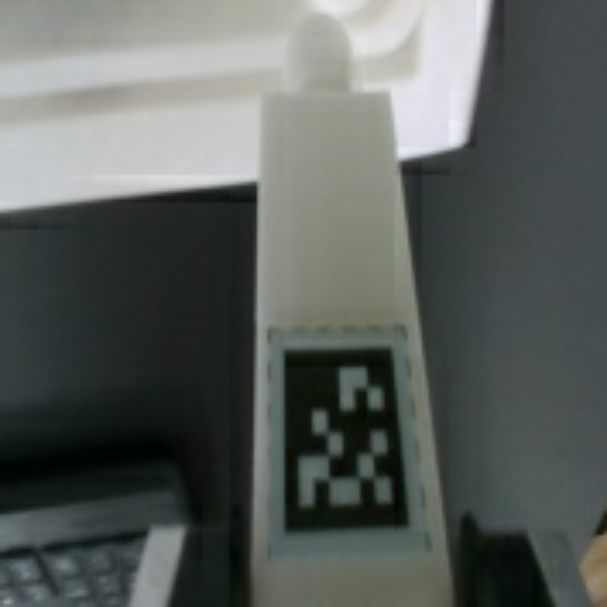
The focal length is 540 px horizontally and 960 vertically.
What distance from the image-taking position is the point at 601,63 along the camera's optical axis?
212mm

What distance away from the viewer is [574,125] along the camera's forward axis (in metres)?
0.225

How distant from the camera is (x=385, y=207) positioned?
3.73 inches

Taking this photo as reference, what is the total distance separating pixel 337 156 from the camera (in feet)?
0.323

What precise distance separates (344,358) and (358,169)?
2.3 cm

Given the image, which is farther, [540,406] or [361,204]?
[540,406]

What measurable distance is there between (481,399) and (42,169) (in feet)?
0.772

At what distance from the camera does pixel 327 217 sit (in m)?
0.094

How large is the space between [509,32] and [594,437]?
0.652ft

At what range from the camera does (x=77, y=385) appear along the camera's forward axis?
0.923 feet

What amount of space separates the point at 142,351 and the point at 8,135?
106 millimetres

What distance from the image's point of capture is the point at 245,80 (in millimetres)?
175

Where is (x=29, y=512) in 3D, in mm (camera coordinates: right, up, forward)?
(-149, -64, 301)

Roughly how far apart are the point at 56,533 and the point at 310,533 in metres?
0.281

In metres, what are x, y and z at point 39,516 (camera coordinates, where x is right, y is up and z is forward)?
(-0.145, -0.065, 0.304)

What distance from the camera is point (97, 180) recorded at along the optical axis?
0.187m

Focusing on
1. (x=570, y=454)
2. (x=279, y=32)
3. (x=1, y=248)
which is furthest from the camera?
(x=570, y=454)

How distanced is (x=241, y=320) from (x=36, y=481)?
13.2cm

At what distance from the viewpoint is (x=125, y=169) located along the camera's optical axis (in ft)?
0.607

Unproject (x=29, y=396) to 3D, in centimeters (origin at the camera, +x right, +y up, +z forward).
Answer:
(-14.0, -2.6, 28.2)

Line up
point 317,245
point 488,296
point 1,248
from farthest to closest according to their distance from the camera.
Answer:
point 488,296, point 1,248, point 317,245

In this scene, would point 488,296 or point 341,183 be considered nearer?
point 341,183
